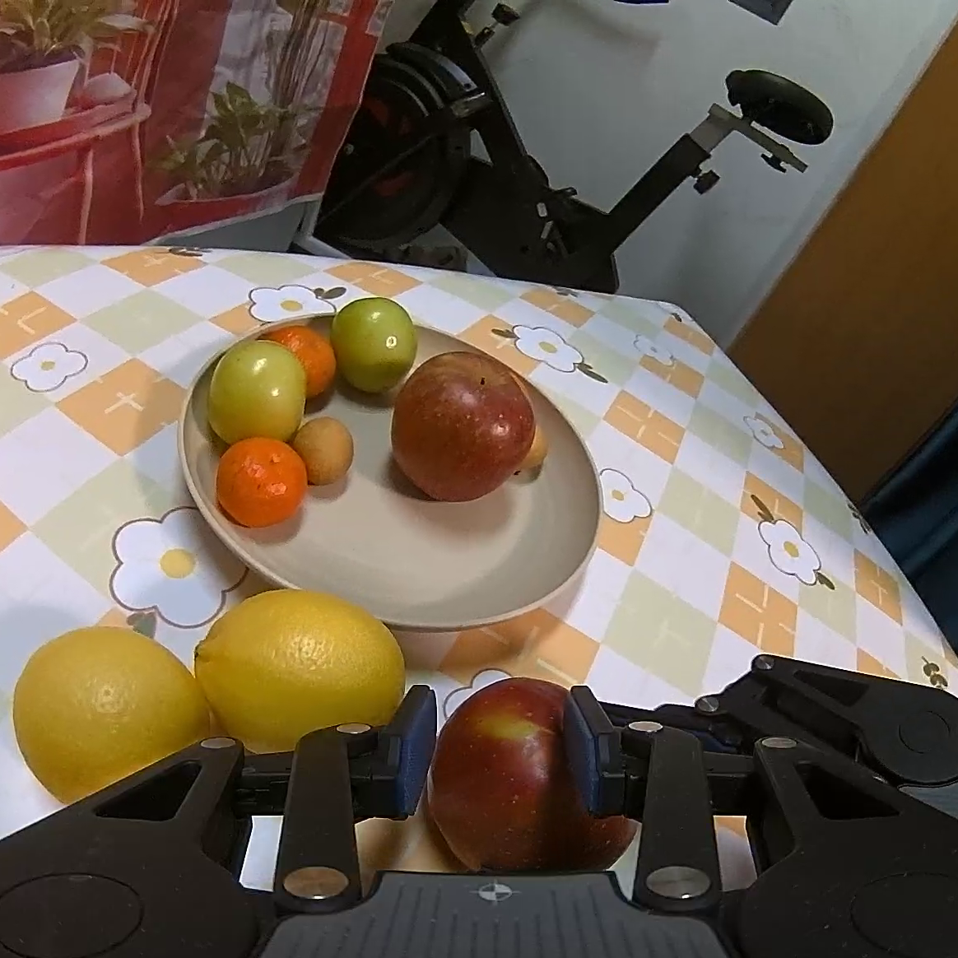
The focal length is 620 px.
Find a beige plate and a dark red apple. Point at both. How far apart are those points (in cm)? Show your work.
Beige plate: at (433, 566), depth: about 26.1 cm
Dark red apple: at (465, 421), depth: about 24.4 cm
Difference in the image plane: about 6.0 cm
Depth difference = 26.1 - 24.4 = 1.7 cm
Distance = sqrt(difference in the image plane^2 + depth difference^2) = sqrt(6.0^2 + 1.7^2) = 6.2 cm
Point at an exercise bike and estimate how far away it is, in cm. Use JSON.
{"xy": [406, 176], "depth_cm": 111.9}
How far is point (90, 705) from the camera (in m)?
0.128
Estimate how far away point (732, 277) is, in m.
1.254
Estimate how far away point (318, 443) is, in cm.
24.6
